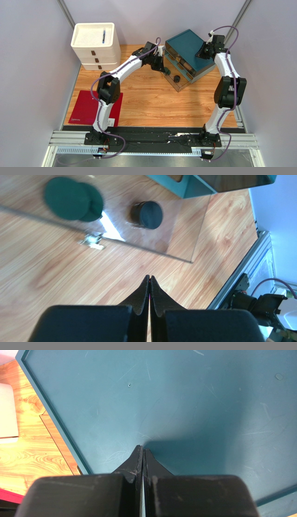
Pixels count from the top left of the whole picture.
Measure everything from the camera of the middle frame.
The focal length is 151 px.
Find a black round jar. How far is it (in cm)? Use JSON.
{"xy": [148, 214], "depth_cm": 24.1}
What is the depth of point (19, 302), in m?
0.199
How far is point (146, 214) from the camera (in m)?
0.239
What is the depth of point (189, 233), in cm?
34.9
